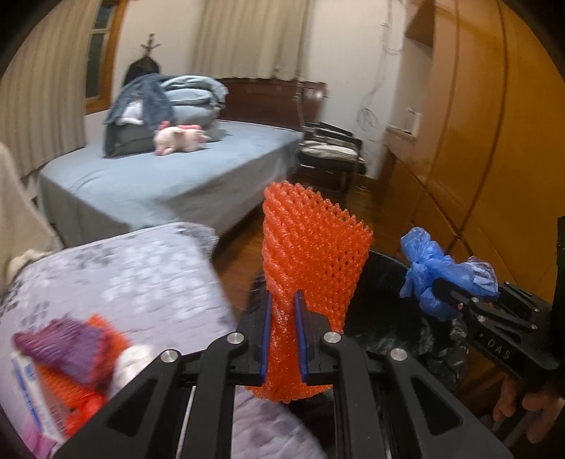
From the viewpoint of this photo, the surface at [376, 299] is 16 inches away.
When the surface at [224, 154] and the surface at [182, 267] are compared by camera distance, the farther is the surface at [224, 154].
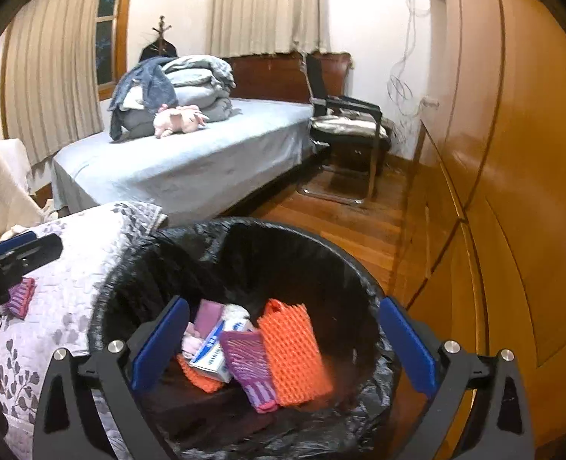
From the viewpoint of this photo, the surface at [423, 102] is 57 inches away.
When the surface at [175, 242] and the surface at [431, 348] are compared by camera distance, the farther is the surface at [175, 242].
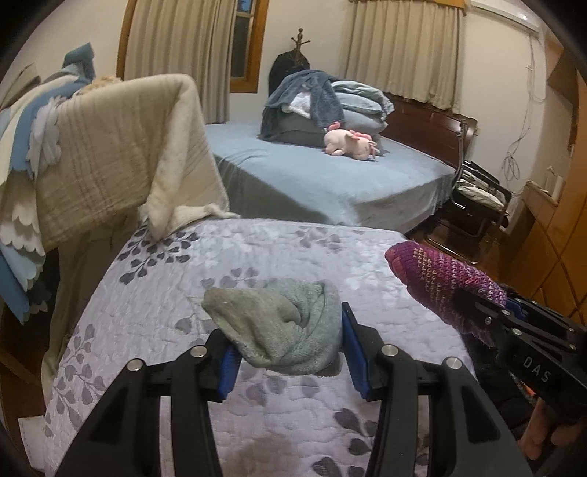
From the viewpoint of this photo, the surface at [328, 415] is 7 inches away.
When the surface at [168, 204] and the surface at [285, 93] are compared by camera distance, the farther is the surface at [285, 93].
